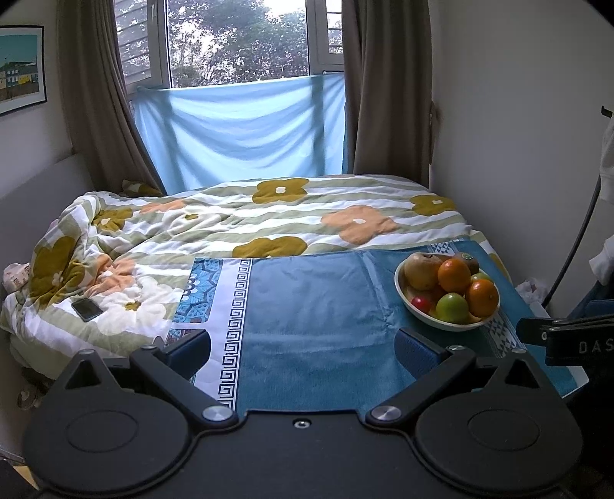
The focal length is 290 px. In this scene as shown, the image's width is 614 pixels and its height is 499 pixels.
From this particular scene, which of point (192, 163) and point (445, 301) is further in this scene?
point (192, 163)

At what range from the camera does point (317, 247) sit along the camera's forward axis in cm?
100.6

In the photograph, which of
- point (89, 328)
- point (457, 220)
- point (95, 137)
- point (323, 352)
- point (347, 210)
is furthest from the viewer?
point (95, 137)

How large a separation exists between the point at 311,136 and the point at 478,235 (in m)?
1.212

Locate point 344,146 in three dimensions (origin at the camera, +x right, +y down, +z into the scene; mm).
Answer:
(272, -764, 1706)

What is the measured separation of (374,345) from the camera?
1.366 feet

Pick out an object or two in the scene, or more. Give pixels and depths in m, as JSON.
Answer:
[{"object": "floral duvet", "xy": [245, 226], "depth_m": 1.177}, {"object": "dark phone", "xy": [86, 309], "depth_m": 0.765}, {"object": "light blue sheet", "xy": [245, 126], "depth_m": 1.618}]

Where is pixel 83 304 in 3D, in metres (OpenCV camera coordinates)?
(-0.769, 0.137, 0.780)

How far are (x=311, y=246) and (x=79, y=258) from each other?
912 millimetres

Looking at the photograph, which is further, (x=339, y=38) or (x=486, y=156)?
(x=339, y=38)

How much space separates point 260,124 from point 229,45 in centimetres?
58.8

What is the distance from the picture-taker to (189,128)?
1565 millimetres

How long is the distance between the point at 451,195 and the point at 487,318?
4.204 feet

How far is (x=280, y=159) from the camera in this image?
1.767 m

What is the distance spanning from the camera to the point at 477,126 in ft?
3.527

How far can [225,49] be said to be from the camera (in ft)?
4.373

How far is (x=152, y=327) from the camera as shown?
2.307 feet

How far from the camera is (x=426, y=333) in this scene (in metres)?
0.422
